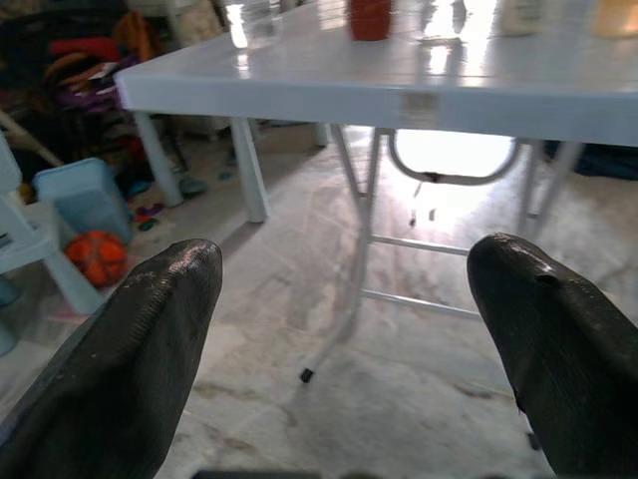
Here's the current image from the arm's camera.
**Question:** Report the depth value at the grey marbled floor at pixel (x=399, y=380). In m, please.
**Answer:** 0.960 metres

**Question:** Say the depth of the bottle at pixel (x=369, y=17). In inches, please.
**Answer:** 20.0 inches

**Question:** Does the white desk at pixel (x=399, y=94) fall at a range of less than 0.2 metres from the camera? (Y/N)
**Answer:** N

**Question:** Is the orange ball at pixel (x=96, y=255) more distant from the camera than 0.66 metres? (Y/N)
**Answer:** Y

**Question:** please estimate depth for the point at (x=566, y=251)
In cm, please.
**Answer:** 125.8 centimetres

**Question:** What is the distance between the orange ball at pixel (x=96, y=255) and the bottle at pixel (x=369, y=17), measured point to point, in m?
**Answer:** 1.096 metres

